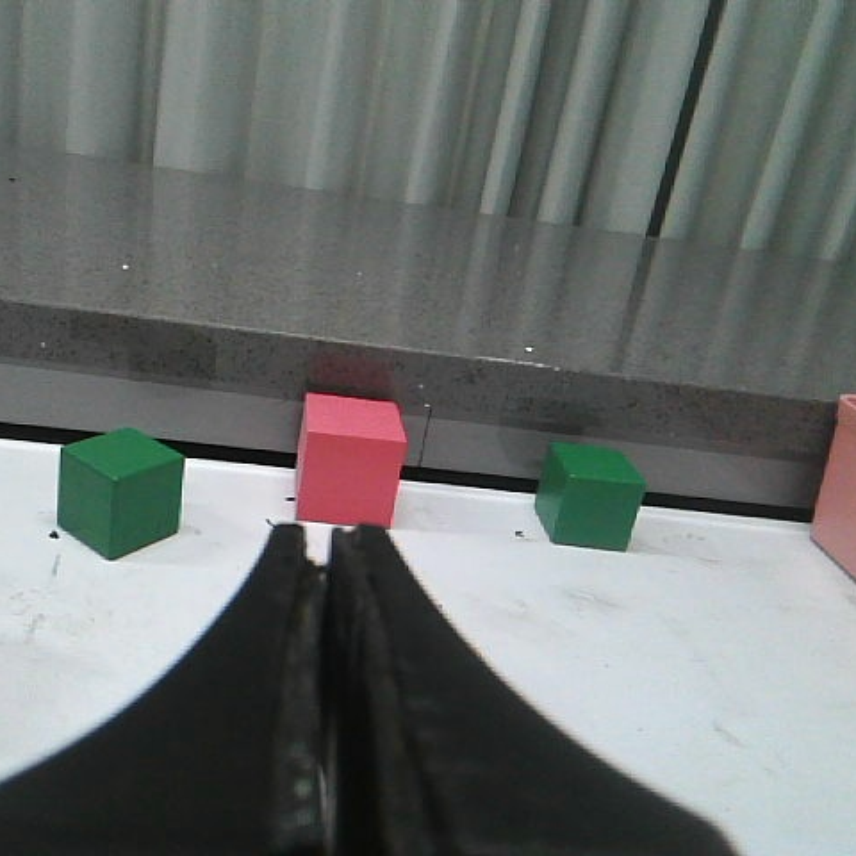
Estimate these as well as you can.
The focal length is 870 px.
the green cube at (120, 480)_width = 64 millimetres.
